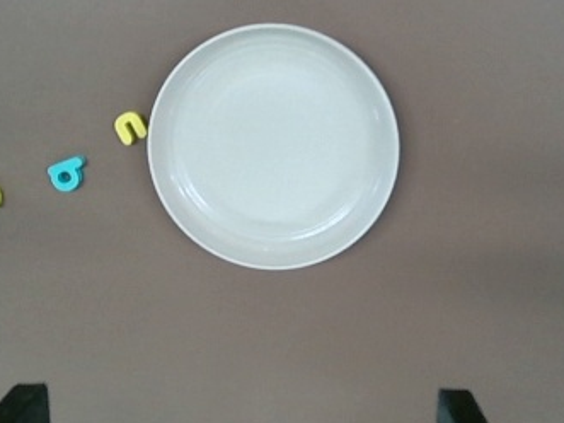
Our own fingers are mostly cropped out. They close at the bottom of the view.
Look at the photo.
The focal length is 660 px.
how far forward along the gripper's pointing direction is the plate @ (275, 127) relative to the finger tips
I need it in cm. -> 38.1 centimeters.
